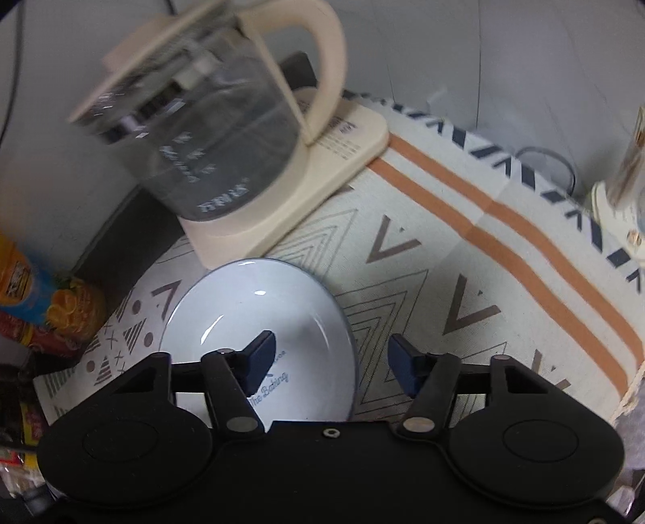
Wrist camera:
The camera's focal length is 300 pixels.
Prompt: What's nearer the camera in this picture, the kettle near (210, 133) or pixel (559, 98)?
Response: the kettle near (210, 133)

Prompt: Say the depth of pixel (514, 335). I need it in cm.
Response: approx. 17.8 cm

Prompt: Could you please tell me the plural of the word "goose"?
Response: It's "geese".

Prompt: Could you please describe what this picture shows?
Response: A black gripper is in front of a patterned cloth holding a white dish and a glass jug with a cream handle and base, with some colourful packages at the left.

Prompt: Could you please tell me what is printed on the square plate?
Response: The plate is round, with small blue writing.

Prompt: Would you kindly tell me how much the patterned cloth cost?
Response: Sorry, the photo can't show its price.

